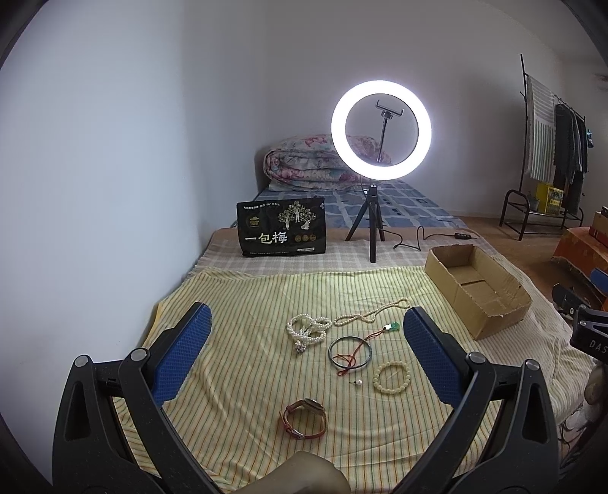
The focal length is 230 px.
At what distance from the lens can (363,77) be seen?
55.84 inches

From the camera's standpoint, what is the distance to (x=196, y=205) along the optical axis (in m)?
0.62

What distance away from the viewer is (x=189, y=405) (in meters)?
0.24

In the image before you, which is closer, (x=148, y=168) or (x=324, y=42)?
(x=148, y=168)

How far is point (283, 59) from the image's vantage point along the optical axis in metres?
1.38

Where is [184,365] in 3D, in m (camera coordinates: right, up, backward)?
(-0.049, -0.052, -0.077)

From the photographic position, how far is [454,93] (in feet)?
4.50

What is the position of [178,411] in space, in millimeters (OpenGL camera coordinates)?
(-176, -240, -224)

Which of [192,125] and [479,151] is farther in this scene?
[479,151]

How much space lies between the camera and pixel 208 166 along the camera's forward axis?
0.68m

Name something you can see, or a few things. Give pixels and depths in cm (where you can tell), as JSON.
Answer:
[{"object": "tripod", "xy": [373, 218], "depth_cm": 60.6}, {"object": "striped yellow cloth", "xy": [243, 342], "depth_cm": 35.9}, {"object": "folded quilt", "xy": [304, 163], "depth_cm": 127.2}, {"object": "small pearl", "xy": [357, 383], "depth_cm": 28.7}, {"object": "brown watch", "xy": [304, 418], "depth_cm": 24.1}, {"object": "cream bead bracelet", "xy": [392, 378]}]

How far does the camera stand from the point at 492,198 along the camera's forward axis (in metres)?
1.73

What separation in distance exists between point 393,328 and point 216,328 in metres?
0.32

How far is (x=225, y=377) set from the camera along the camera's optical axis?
29.2 cm

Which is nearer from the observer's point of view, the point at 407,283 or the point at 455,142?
the point at 407,283

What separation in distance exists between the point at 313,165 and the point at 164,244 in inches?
39.32

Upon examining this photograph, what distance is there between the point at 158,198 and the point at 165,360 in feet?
1.55

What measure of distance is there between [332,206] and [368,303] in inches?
26.31
